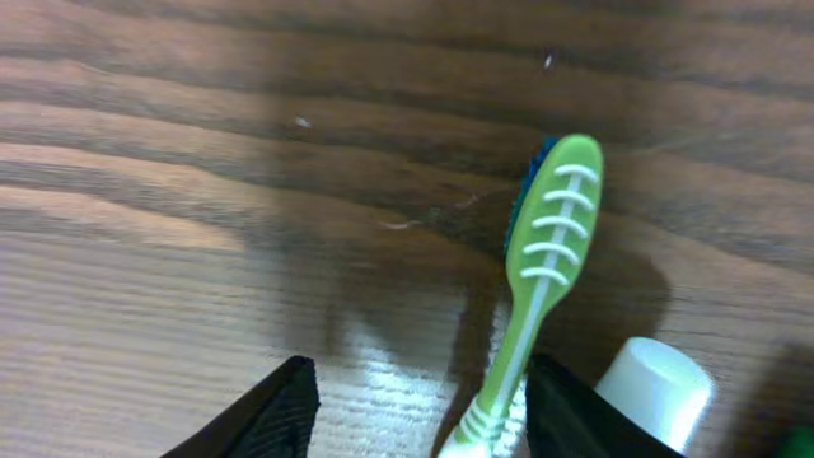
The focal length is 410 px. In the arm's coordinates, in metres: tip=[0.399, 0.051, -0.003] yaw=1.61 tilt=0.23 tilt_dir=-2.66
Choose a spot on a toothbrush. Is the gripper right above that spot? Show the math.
Toothbrush: at (552, 223)
Where the gripper would land: (409, 357)
Offset right in the picture ~ 0.028 m
Offset up in the picture ~ 0.039 m
Picture right, in the arm's axes = (cos(yaw), sin(yaw)) = (cos(1.61), sin(1.61)) = (-0.039, 0.999)
Picture up, in the arm's axes = (-sin(yaw), cos(yaw)) = (-0.999, -0.039)
Move = offset right * picture right + offset up * picture up = 0.028 * (-0.039, 0.999) + 0.039 * (-0.999, -0.039) = (-0.040, 0.026) m
New position = tip + move = (0.399, 0.051) + (-0.040, 0.026) = (0.359, 0.077) m
Distance to move = sqrt((-0.040)**2 + 0.026**2) = 0.048 m
Lined up (within 0.02 m)? 0.048 >= 0.02, so no
